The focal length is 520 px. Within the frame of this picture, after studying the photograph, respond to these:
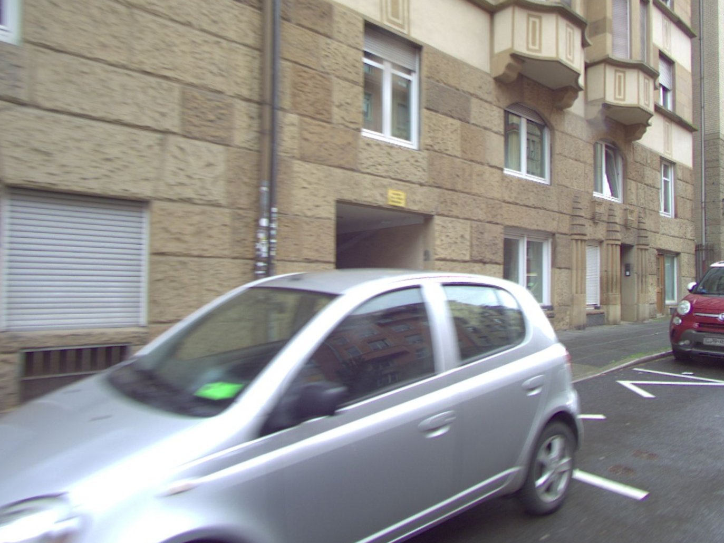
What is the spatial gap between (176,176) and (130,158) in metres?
0.53

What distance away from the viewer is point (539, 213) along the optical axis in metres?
11.3

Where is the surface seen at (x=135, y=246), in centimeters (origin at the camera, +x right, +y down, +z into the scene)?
(-259, -27, 603)

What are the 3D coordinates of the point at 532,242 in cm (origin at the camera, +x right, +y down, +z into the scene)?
(406, -66, 1237)

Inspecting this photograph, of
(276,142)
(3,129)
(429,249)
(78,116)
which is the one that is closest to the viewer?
(3,129)

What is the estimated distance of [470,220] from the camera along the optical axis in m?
9.82

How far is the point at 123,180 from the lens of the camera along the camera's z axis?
5.82m

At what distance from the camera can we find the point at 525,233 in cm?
1132

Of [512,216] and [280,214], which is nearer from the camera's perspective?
[280,214]

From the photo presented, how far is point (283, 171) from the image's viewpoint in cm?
719

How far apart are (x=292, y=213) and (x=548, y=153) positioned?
287 inches

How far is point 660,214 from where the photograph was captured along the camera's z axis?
1568 centimetres

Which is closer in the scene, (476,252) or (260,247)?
(260,247)

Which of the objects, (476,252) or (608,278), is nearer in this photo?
(476,252)

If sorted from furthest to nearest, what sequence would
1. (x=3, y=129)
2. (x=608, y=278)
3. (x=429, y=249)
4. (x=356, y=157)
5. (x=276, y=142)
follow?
1. (x=608, y=278)
2. (x=429, y=249)
3. (x=356, y=157)
4. (x=276, y=142)
5. (x=3, y=129)

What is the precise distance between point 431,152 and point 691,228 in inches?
501

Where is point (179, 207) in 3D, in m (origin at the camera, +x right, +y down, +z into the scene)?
(-2.16, -0.73, 6.23)

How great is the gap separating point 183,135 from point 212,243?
1293 millimetres

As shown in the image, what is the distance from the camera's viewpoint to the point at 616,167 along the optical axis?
47.9 feet

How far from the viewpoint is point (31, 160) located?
5251 mm

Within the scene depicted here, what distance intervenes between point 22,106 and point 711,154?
22.7 metres

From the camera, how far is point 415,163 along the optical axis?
8806 millimetres

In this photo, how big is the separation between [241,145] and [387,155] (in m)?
2.56
